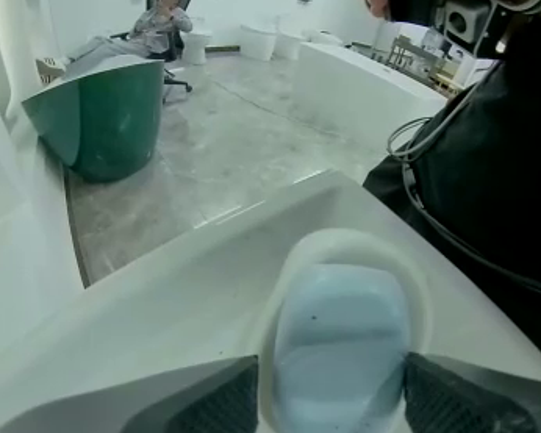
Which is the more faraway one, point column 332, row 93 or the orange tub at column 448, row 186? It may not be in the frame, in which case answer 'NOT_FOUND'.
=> NOT_FOUND
I need to know if point column 130, row 319 is closer than 27 centimeters to the camera. (Y/N)
=> Y.
What depth does the camera see point column 171, row 96 at? [centimeters]
=> 209.9 centimeters.
